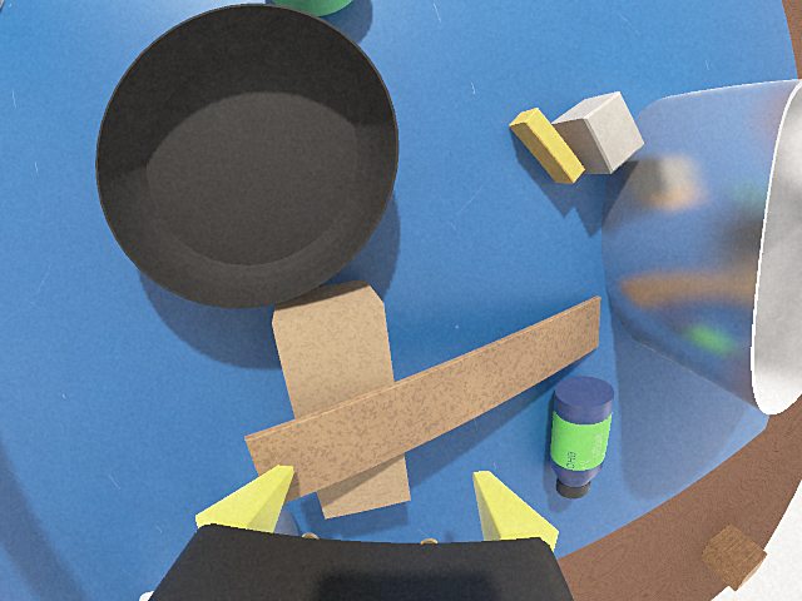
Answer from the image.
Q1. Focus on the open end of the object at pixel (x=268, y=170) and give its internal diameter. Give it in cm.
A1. around 14.7 centimetres

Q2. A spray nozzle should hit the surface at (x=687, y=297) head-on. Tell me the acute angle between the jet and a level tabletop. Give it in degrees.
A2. around 1 degree

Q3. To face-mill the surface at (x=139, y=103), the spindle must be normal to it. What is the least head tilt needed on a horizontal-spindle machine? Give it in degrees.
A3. around 28 degrees

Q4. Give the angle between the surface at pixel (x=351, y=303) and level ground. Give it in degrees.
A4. around 89 degrees

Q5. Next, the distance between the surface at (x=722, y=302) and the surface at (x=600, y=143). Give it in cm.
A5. around 11.6 centimetres

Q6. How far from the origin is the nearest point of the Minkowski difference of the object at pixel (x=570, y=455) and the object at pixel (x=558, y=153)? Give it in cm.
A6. around 14.8 centimetres

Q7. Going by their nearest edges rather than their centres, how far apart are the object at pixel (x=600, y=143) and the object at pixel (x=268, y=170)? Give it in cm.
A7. around 11.2 centimetres

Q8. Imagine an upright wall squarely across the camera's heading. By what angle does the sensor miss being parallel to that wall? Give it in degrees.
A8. around 70 degrees

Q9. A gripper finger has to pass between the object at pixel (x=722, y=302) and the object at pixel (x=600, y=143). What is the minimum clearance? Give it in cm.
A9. around 0.8 centimetres

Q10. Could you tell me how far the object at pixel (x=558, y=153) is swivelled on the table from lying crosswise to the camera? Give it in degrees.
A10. around 43 degrees

